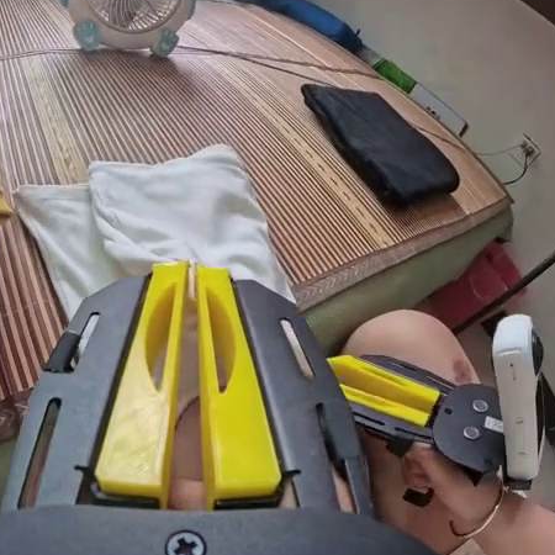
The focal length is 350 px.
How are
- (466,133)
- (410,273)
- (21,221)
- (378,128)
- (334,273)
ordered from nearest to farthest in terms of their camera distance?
(21,221)
(334,273)
(410,273)
(378,128)
(466,133)

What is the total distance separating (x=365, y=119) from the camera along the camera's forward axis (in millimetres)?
751

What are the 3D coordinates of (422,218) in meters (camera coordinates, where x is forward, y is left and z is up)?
(0.694, -0.301, 0.118)

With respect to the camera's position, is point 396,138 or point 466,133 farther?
point 466,133

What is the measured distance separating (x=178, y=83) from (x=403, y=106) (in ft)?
2.879

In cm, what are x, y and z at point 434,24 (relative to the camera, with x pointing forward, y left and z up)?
(125.3, -76.1, 108.9)

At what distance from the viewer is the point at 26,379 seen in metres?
0.236

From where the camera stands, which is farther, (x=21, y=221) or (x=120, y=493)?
(x=21, y=221)

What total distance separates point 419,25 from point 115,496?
184.7cm

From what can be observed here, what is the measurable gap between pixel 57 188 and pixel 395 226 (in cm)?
54.9

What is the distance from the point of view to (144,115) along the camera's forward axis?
0.510 meters

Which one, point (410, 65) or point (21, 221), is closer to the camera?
point (21, 221)

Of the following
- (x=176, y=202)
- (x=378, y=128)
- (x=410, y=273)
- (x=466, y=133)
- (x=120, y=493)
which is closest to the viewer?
(x=120, y=493)

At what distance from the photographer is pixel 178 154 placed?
0.485 m

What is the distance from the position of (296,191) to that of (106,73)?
0.437m

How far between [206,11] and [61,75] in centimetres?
89.0

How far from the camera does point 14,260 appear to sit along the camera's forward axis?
27.9 cm

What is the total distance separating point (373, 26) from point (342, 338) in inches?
64.65

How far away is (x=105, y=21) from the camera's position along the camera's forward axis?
55.1 centimetres

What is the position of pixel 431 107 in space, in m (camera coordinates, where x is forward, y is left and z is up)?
(1.413, -0.719, 0.739)

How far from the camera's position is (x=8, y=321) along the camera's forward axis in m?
0.250

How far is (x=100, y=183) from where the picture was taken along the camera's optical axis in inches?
15.00

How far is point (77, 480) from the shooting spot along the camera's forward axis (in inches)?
2.06
